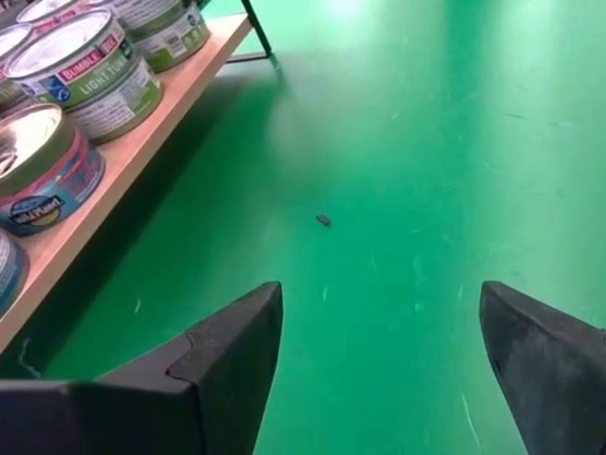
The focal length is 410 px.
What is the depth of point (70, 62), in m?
0.271
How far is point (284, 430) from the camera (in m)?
0.186
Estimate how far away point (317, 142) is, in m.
0.309
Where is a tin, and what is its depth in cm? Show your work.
Location: (75, 61)
Edges: (24, 89), (124, 36)
Size in the image = sqrt((124 - 24)**2 + (89 - 36)**2) = 113 px
Physical size ~ 7.5 cm
Distance from the camera = focal length * physical size / size in the image = 410 * 7.5 / 113 = 27.2 cm
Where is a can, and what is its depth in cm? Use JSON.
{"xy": [24, 172], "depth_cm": 23.9}
